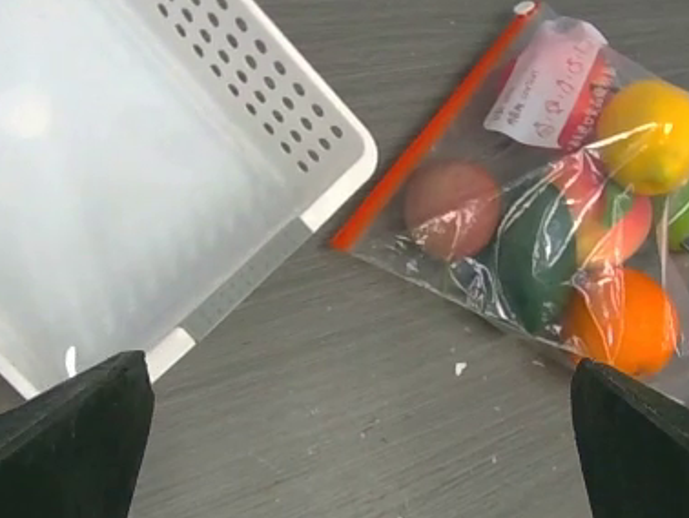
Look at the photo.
The offset in depth of the spot at pixel (573, 287) relative to the spot at pixel (633, 515) is 33.4 centimetres.
The offset in depth of the spot at pixel (487, 135) relative to the spot at pixel (75, 310) is 9.0 centimetres.
The distance of the spot at pixel (487, 135) from the spot at pixel (42, 77) is about 26.7 centimetres.
The camera's distance to the spot at pixel (183, 289) comes out to 40.2 centimetres.
The distance between the lens and the spot at pixel (42, 77) is 40.1 centimetres.
Along the camera's viewing axis, the spot at pixel (624, 236) is 45.5 centimetres out.
A string stretched from the spot at pixel (75, 310) to the spot at pixel (183, 289) would measure 5.7 centimetres.
